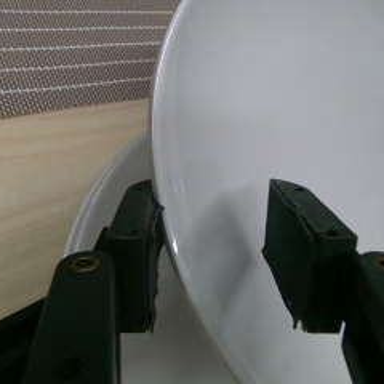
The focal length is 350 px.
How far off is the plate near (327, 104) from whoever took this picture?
0.159 m.
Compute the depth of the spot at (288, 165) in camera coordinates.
0.133 m.
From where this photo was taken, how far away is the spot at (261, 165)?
0.120 m.
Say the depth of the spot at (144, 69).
0.202 m.
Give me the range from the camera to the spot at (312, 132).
0.148 m.
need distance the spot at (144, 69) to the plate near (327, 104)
0.104 m.
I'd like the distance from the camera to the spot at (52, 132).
0.163 m.
